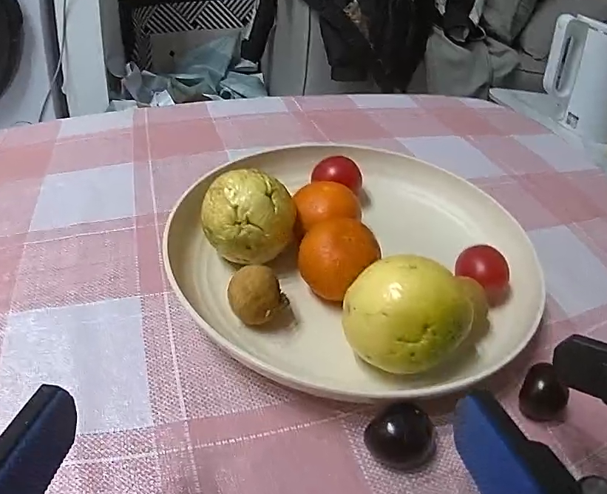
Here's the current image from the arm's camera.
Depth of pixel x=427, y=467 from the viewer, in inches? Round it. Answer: about 6 in
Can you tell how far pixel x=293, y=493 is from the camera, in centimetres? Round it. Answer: about 15 cm
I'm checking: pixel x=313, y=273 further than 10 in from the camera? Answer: no
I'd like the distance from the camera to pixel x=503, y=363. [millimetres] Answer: about 162 mm
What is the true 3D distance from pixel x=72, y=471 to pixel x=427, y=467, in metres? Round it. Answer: about 0.14 m
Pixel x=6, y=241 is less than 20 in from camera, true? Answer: yes
